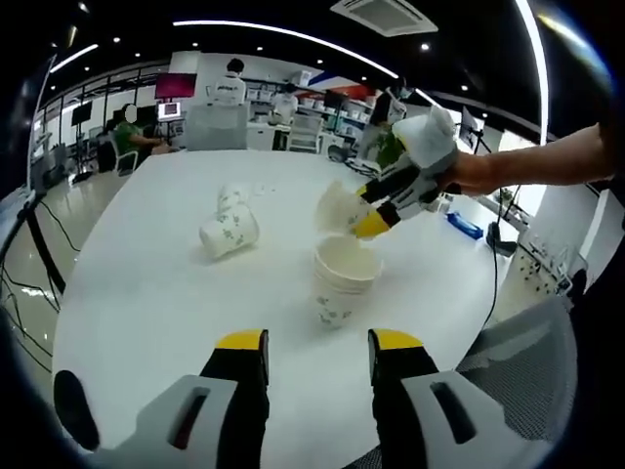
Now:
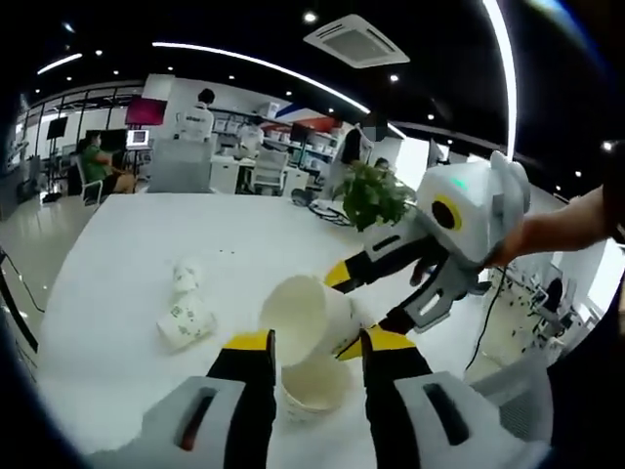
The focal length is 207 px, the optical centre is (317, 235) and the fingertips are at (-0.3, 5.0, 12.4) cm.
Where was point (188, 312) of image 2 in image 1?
[234, 217]
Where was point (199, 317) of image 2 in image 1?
[244, 222]
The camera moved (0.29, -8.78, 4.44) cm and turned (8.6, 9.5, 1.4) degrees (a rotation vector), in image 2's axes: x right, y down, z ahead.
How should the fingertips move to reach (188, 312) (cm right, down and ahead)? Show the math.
Same point in image 1: (234, 217)
Lens distortion: too large to triangulate
Estimated depth ≈ 23.9 cm
Right of the camera ≈ -18.4 cm
Down from the camera ≈ 11.0 cm
Offset = (right, down, depth) - fingertips = (-18.4, 11.0, 23.9) - (-0.3, 5.0, 12.4) = (-18.1, 6.0, 11.5) cm
Between the fingers? no
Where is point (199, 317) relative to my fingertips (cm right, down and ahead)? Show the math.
Same point in image 1: (244, 222)
Lens distortion: too large to triangulate
Estimated depth ≈ 24.7 cm
Right of the camera ≈ -17.1 cm
Down from the camera ≈ 11.8 cm
Offset = (right, down, depth) - fingertips = (-17.1, 11.8, 24.7) - (-0.3, 5.0, 12.4) = (-16.8, 6.8, 12.3) cm
Between the fingers? no
